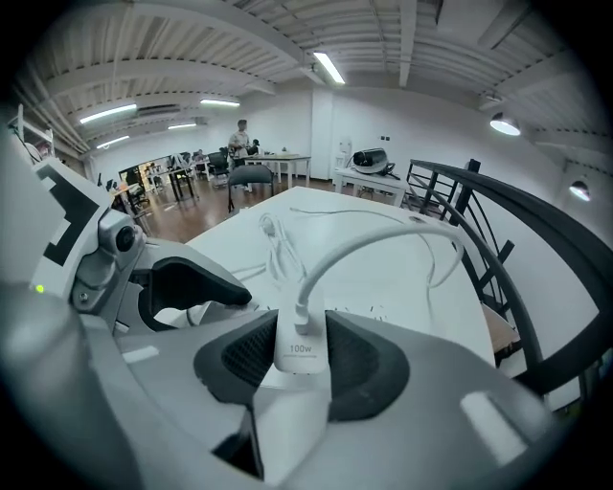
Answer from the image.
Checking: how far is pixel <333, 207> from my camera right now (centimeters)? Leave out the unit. 45.3
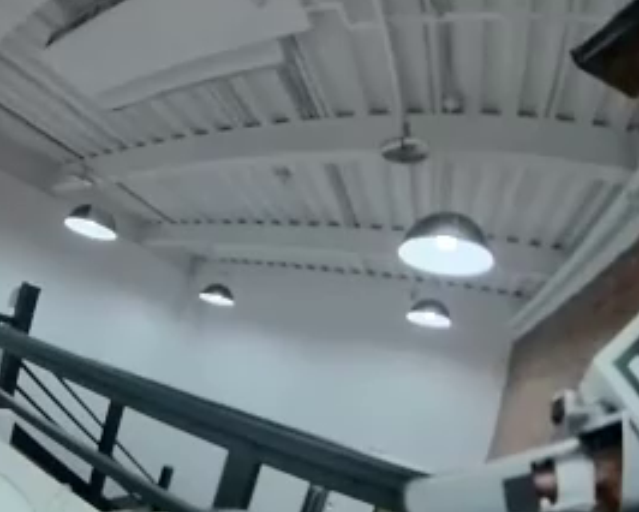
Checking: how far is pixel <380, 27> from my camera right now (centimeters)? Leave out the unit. 152.3
